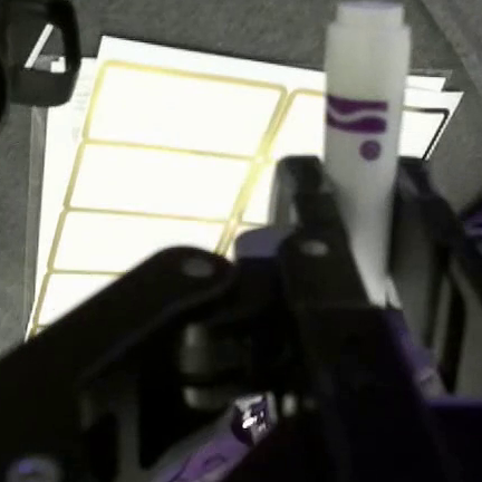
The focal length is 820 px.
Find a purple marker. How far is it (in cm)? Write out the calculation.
Position in the image: (366, 40)
Endpoints: (325, 150), (398, 154)
Apparent size = √((398 − 325)² + (154 − 150)²) = 73 px
True size ≈ 1.4 cm
Depth = focal length × true size / apparent size = 820 × 1.4 / 73 = 15.7 cm
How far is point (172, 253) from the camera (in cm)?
12.3
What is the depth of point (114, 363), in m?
0.098
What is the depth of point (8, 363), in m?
0.098
